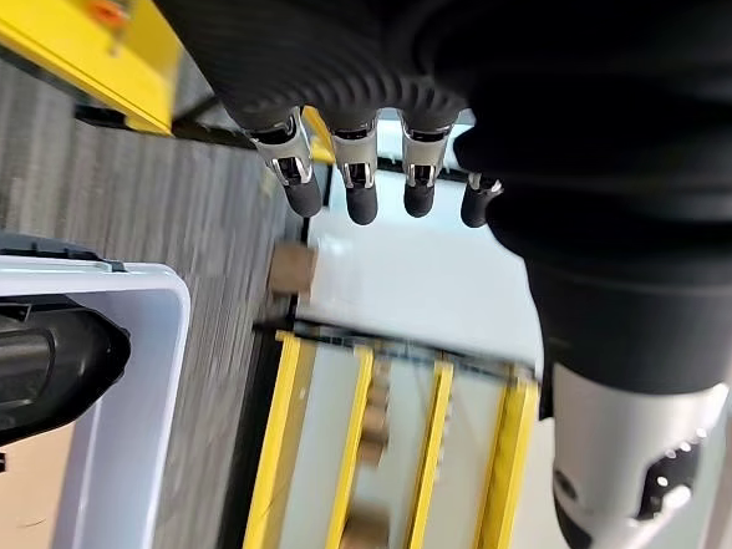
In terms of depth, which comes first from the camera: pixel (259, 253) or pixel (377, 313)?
pixel (259, 253)

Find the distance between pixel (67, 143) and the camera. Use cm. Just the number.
65.1

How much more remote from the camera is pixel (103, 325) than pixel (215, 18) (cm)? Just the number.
30.6

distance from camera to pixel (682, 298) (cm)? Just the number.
5.7

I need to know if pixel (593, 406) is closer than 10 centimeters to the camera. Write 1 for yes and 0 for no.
1

